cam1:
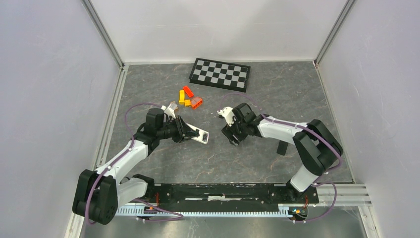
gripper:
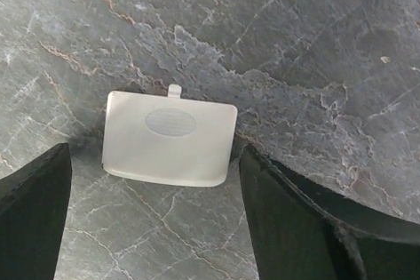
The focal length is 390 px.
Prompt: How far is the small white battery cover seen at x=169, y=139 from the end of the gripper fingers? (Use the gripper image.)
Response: 0.007 m

